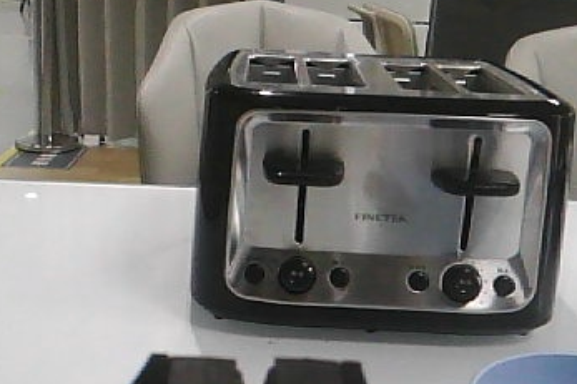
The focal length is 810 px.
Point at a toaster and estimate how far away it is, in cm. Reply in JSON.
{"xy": [381, 192], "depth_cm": 56.2}
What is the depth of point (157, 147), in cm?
141.3
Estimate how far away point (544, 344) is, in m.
0.60
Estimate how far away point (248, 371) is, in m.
0.54
